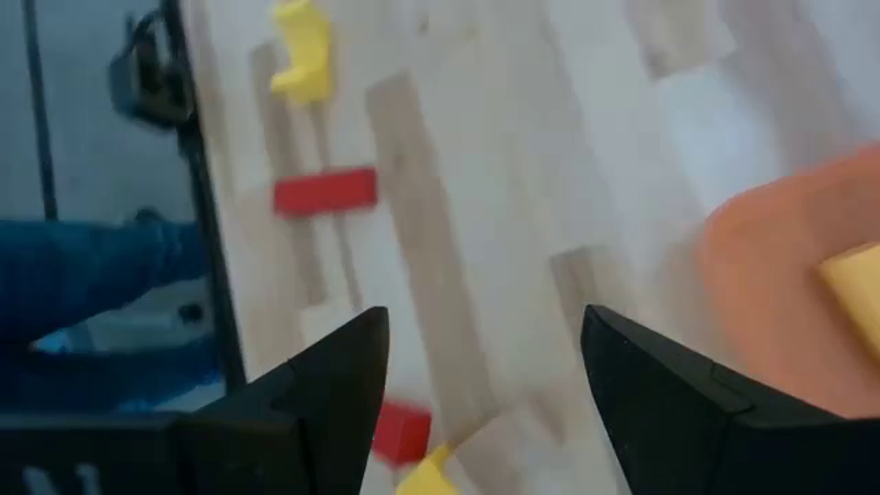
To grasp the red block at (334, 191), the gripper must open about 27 millimeters.
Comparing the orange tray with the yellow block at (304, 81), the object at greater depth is the yellow block.
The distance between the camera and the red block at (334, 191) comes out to 304 millimeters.
